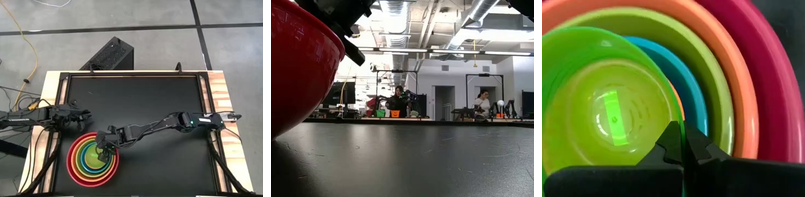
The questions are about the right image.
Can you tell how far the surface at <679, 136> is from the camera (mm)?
83 mm
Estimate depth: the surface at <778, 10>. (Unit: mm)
280 mm
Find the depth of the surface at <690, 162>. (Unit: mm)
76 mm
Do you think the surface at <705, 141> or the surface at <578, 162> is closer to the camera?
The surface at <705, 141>
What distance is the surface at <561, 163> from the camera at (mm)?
133 mm
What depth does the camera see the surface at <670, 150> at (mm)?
68 mm
